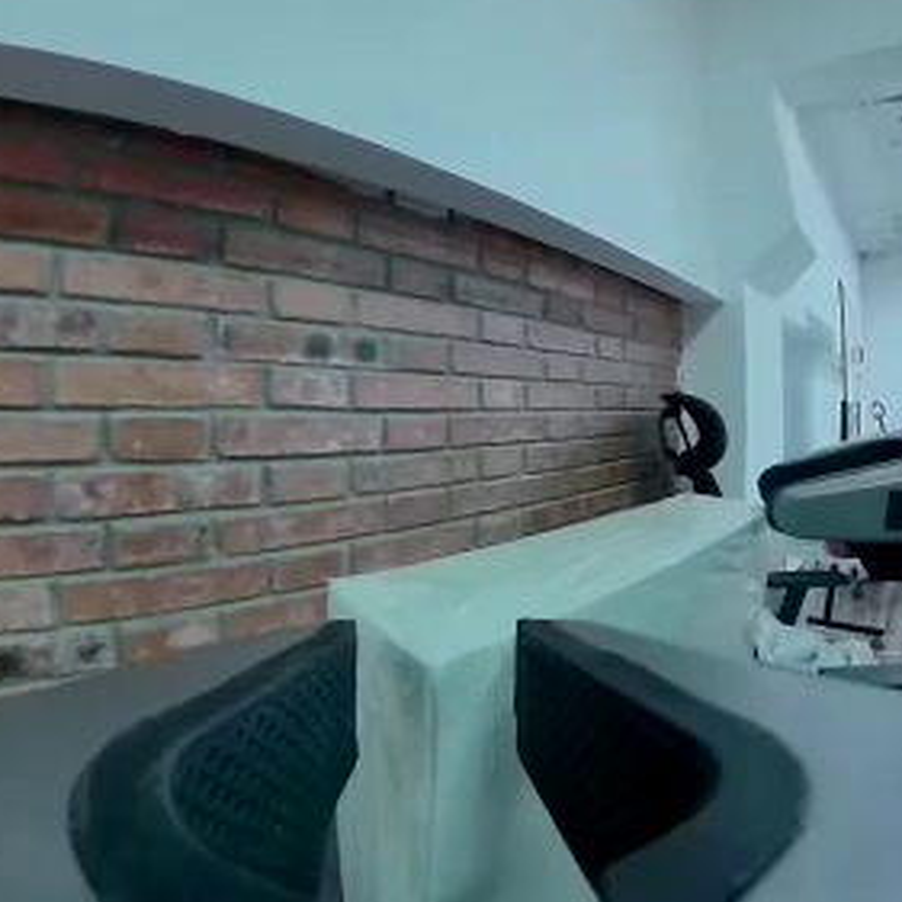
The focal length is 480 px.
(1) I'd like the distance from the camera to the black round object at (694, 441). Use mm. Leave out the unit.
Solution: 1040
